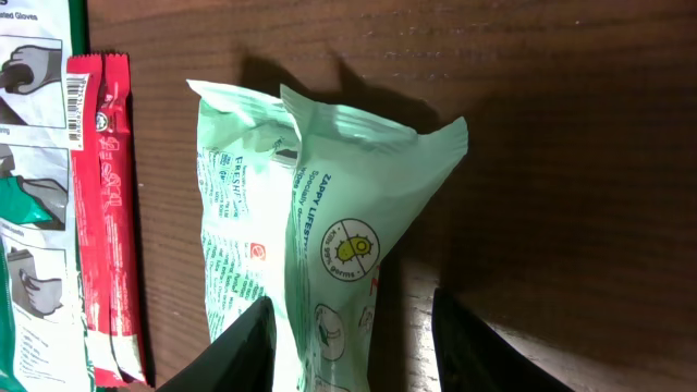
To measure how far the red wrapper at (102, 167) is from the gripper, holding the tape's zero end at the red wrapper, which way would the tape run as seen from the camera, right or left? Right
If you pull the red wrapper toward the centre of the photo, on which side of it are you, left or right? Right
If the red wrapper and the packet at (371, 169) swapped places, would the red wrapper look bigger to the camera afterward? Yes
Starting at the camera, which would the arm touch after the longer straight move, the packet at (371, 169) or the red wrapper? The red wrapper
